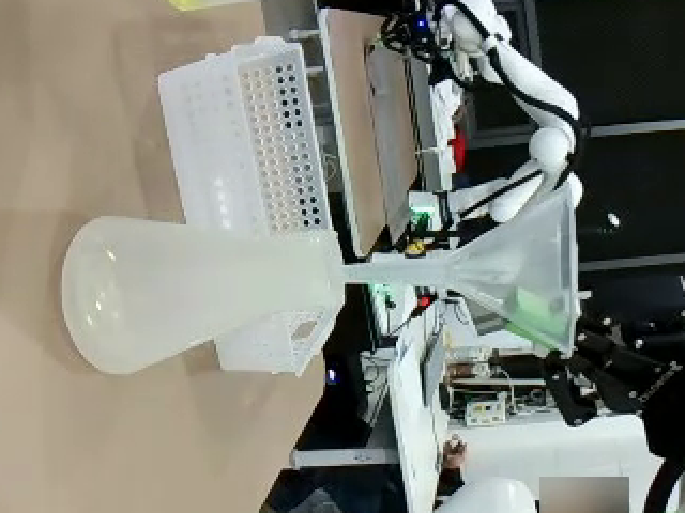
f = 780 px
Check if the surface at [606, 471] is closer to camera than the surface at [525, 409].
yes
Check if the surface at [630, 197] is closer to camera than the surface at [360, 67].
no
Check if the surface at [298, 473] is closer to camera than the surface at [240, 422].
no
Estimate the true distance between the surface at [240, 422] and the surface at [606, 471]. Answer in feet.
around 13.4 ft
How far would I have to move to get from the surface at [35, 430] to the surface at [525, 409] in a straight line? Answer in feet.
around 16.3 ft
Determine whether the surface at [35, 430] is located at a distance greater than 3 ft from the camera.
no
How far off is the surface at [298, 473] from the surface at [630, 197]? Answer in feet.
around 9.6 ft
